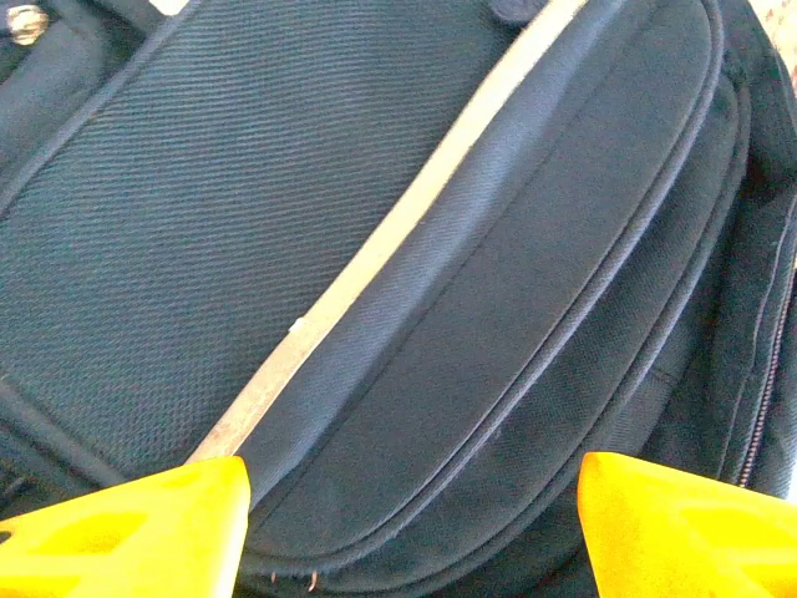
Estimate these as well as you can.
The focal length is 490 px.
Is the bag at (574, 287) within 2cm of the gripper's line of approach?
nope

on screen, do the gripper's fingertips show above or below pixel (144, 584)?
above

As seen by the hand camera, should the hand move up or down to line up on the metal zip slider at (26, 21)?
up

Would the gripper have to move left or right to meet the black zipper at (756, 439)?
right

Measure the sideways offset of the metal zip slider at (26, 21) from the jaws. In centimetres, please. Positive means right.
-14

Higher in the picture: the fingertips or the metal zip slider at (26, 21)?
the metal zip slider at (26, 21)

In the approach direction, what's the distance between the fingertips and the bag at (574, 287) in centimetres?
6

